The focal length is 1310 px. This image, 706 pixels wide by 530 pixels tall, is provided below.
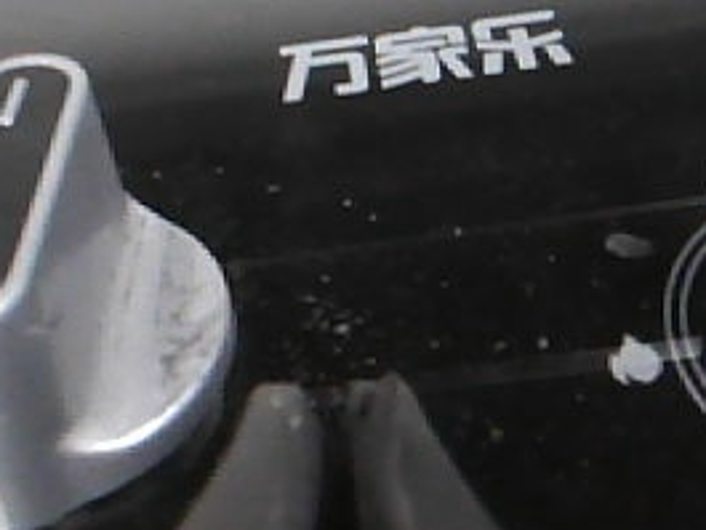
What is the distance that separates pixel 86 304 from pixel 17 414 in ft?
0.045

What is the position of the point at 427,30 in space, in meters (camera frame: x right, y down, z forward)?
(0.013, -0.040, 0.222)

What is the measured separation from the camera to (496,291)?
17.5cm

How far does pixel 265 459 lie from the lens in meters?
0.098

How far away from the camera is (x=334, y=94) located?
0.695 ft

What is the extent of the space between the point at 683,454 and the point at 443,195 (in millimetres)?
54

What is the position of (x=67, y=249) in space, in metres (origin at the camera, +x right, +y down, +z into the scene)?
(-0.029, -0.002, 0.133)

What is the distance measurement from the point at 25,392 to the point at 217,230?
0.067 meters

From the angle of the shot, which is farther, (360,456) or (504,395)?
(504,395)

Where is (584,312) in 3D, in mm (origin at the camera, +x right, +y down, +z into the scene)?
(30, 6, 171)

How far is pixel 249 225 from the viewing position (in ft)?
0.626

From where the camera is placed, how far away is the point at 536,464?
15.5 centimetres

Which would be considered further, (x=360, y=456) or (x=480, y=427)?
(x=480, y=427)

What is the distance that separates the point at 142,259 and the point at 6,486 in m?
0.030

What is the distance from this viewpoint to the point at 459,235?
184 millimetres

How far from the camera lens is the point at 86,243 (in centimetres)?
13.7

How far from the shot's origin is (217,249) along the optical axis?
0.188 m

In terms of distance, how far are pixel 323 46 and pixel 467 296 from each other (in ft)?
0.215

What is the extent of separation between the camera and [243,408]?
0.543ft

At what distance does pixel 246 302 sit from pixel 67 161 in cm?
4.9
